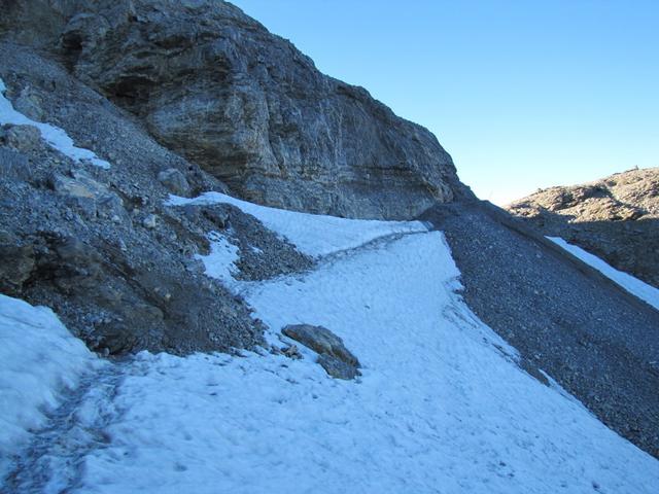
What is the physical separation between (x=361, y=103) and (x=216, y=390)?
90.0 ft

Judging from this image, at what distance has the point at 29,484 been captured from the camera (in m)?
4.08

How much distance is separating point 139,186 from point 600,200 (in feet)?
133

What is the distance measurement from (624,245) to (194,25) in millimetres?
32571

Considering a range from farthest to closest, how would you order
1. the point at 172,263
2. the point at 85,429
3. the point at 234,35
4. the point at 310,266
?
1. the point at 234,35
2. the point at 310,266
3. the point at 172,263
4. the point at 85,429

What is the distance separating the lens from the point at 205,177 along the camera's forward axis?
20281mm

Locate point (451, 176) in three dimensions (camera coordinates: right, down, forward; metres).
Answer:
(10.00, -5.78, 37.84)

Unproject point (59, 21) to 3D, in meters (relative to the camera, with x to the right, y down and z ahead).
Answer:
(-13.45, -11.25, 22.98)

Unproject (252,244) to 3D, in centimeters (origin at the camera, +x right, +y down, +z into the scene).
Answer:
(-261, -9, 1570)

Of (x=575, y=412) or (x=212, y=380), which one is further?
(x=575, y=412)

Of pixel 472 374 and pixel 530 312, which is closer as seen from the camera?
pixel 472 374

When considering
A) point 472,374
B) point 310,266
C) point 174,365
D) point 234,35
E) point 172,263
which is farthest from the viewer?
point 234,35

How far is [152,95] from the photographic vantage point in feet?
73.2

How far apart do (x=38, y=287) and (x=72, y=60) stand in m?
19.9

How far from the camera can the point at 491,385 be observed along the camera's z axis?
12695mm

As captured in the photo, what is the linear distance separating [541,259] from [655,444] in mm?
14699

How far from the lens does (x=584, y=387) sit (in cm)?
1502

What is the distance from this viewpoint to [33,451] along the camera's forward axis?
4.47 m

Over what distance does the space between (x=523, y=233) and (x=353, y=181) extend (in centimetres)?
1192

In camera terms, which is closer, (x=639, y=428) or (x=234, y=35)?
(x=639, y=428)

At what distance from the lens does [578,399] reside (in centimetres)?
1431

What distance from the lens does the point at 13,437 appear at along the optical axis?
4488mm

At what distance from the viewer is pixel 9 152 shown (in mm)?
10000
